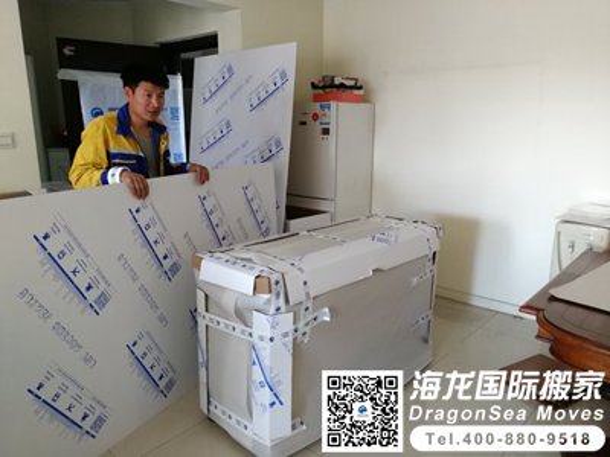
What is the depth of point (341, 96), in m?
3.980
